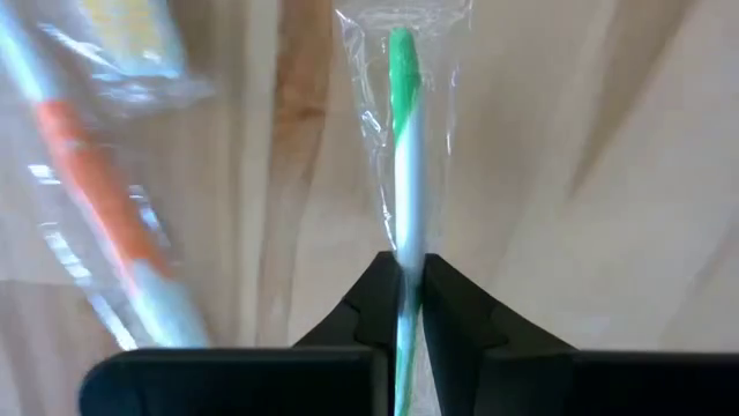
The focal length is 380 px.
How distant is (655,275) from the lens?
14.7 cm

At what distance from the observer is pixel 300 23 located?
96 millimetres

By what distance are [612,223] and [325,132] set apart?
4.25 inches

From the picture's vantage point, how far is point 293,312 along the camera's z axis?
0.13 meters

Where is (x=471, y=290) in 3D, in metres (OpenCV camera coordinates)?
(0.021, 0.017, 0.079)

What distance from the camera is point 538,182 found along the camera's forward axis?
124 mm

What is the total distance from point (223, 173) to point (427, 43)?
0.224 ft

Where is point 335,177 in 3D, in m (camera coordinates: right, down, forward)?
(-0.011, -0.010, 0.113)

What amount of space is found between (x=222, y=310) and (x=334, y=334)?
0.267 feet

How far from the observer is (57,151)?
0.333 feet

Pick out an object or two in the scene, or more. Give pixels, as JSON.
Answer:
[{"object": "green-and-white toothbrush", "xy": [402, 138]}]

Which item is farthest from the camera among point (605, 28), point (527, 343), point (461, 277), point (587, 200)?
point (587, 200)

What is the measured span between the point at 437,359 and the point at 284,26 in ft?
0.29

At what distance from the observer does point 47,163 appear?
102 mm

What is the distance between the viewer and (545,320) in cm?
14.9

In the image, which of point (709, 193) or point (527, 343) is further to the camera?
point (709, 193)

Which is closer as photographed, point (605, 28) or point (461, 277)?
point (461, 277)

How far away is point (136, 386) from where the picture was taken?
3.5cm
